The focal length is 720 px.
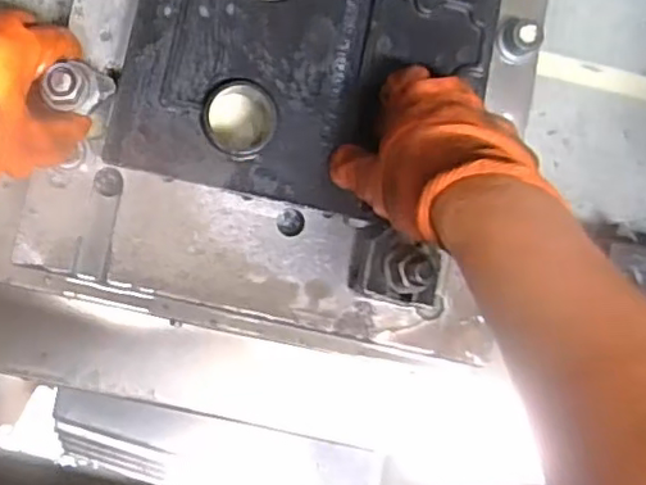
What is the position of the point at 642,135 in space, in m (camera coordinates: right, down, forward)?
(0.244, -0.087, 0.607)

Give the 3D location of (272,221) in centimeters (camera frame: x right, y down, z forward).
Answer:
(-3.6, -1.5, 50.9)

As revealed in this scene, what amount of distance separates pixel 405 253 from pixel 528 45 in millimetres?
183

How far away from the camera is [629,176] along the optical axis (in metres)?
0.609

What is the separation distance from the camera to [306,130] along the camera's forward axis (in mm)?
492

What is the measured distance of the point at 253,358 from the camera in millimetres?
843

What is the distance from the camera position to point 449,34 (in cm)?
51.7

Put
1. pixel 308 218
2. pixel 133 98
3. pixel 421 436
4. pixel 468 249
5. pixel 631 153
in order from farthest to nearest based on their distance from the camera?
1. pixel 421 436
2. pixel 631 153
3. pixel 308 218
4. pixel 133 98
5. pixel 468 249

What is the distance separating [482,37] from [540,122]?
3.75 inches

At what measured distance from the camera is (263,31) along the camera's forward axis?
0.489 metres

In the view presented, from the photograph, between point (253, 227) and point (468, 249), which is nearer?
point (468, 249)

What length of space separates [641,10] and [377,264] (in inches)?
12.73

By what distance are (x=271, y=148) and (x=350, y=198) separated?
62mm

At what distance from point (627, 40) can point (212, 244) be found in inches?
14.81

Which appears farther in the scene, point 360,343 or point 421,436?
point 421,436

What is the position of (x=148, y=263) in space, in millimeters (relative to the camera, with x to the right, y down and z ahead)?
(-121, 15, 490)

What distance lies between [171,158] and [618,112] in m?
0.350

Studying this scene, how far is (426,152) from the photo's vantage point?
0.406 meters

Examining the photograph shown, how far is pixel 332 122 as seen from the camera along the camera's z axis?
0.496m

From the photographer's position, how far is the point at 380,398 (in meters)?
0.853

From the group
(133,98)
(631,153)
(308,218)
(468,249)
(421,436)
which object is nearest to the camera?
(468,249)

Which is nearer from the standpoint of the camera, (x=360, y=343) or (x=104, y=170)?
(x=104, y=170)

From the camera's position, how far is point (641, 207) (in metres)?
0.613
